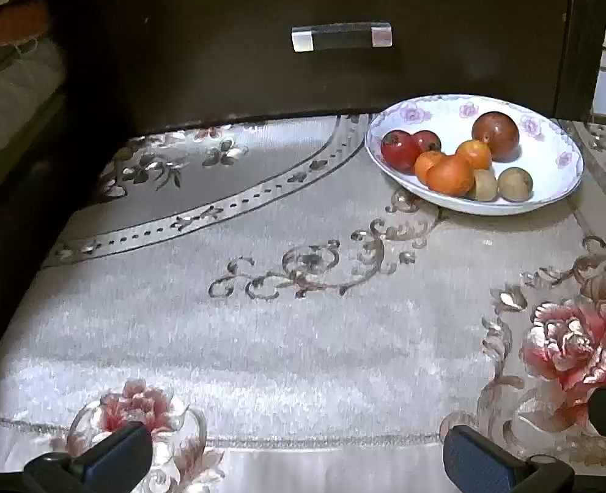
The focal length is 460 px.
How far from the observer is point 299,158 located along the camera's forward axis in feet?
1.328

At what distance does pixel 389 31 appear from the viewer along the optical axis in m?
0.371

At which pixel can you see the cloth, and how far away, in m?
(293, 326), 0.265 m

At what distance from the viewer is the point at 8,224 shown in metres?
0.316

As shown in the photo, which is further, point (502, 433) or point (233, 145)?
point (233, 145)

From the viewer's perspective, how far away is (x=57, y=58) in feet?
1.298

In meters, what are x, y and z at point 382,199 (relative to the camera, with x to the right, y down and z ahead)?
(0.061, -0.037, 0.351)

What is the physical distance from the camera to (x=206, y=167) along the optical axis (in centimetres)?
41.3

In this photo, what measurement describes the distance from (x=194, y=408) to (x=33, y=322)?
0.153 m

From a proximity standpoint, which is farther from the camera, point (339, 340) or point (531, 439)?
point (339, 340)

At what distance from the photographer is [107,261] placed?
0.329m

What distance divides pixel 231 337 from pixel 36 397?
131 mm

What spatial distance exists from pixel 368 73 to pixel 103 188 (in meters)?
0.276

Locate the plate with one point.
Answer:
(547, 188)

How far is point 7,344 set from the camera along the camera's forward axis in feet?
0.891

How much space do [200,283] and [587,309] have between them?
10.05 inches

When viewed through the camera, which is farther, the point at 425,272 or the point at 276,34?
the point at 276,34

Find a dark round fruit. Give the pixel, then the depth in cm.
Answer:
(495, 135), 34.6 cm

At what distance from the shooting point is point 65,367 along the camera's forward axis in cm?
25.3

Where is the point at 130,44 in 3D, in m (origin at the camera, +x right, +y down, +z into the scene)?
(-0.166, -0.206, 0.398)
